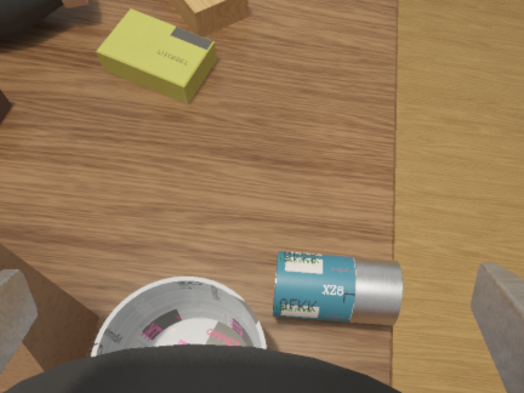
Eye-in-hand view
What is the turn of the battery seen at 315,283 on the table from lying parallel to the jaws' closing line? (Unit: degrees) 4 degrees
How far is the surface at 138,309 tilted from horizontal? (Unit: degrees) 87 degrees
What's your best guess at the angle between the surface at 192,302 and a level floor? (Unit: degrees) 84 degrees
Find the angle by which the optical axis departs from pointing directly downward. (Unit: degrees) 28 degrees
